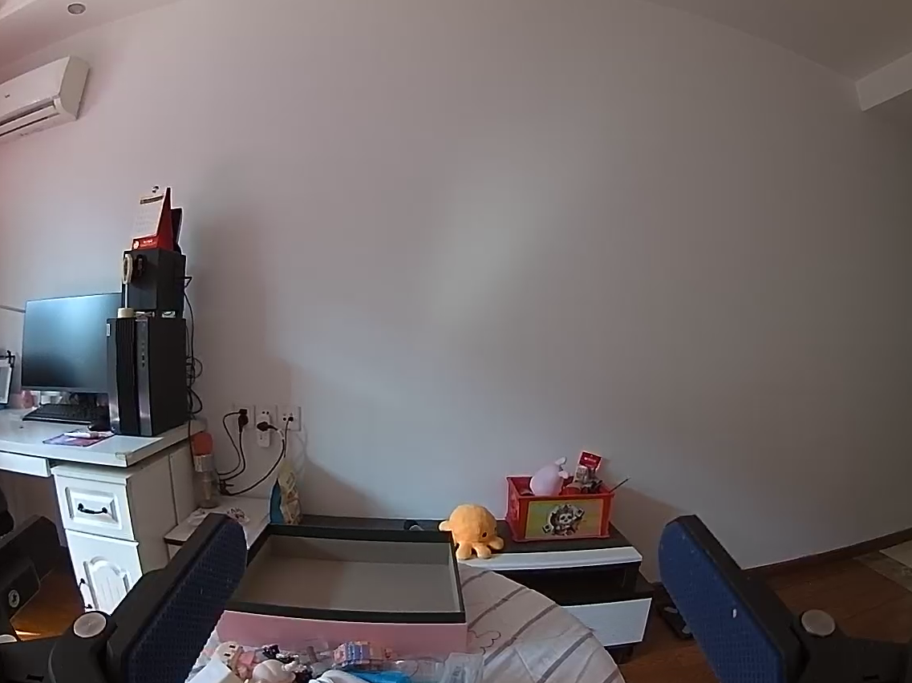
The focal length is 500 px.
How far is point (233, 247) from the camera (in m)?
1.614
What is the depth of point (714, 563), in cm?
8.7
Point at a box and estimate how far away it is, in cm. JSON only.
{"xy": [571, 516], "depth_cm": 152.9}
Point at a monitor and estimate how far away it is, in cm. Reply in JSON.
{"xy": [63, 335], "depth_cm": 143.1}
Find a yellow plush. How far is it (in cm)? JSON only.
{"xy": [473, 527], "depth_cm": 142.8}
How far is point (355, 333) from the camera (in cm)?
166.1
